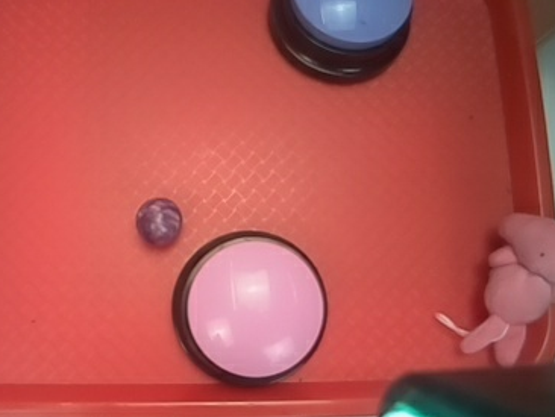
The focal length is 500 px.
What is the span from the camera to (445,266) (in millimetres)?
312

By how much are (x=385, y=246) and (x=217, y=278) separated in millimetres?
108

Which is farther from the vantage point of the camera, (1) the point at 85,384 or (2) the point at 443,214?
(2) the point at 443,214

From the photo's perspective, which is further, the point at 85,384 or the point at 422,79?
the point at 422,79

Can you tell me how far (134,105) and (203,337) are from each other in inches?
5.84

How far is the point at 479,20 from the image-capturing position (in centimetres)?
35.3

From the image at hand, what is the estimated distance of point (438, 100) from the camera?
1.099 ft

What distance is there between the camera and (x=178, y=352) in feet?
0.910

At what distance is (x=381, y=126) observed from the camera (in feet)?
1.065

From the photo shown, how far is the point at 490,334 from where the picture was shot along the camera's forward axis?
0.967 ft

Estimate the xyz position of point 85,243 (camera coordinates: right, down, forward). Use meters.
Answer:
(-0.112, 0.019, 0.283)

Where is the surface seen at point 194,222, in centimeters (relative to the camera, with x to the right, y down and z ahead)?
(-4.8, 0.7, 29.5)

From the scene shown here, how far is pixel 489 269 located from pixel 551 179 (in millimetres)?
65

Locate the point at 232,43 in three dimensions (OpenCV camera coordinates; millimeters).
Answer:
(-27, -103, 322)

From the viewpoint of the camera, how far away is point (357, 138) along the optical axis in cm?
32.0

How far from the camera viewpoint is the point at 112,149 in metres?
0.297

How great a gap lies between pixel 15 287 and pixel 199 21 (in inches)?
7.79

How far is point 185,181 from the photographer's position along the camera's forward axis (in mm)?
299

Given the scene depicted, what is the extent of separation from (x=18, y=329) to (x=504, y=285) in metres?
0.277

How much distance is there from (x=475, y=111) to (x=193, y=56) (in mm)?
179

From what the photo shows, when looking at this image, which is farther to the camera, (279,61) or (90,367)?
(279,61)
